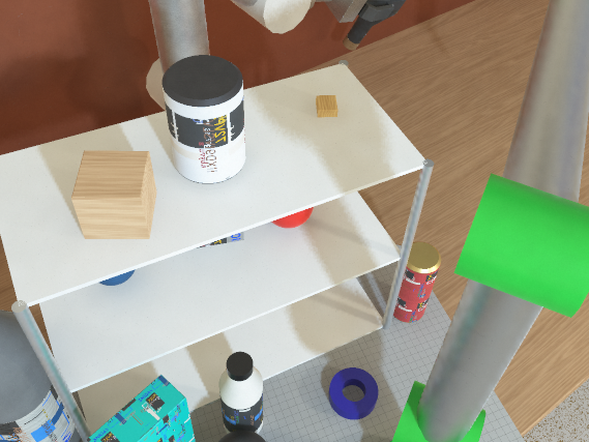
Estimate the distance from the camera to the can at pixel (417,282). Answer in a sentence.
=> The can at pixel (417,282) is at a depth of 88.1 cm.
Estimate the distance from the camera to point (335,323). Answer in a sentence.
=> Point (335,323) is at a depth of 95.7 cm.
Estimate the distance from the camera to point (344,26). Answer in a sentence.
=> Point (344,26) is at a depth of 132.4 cm.
Estimate the distance from the camera to point (371,8). Answer in a sentence.
=> Point (371,8) is at a depth of 105.2 cm.
Estimate the distance from the camera to point (56,428). Answer in a sentence.
=> Point (56,428) is at a depth of 76.5 cm.
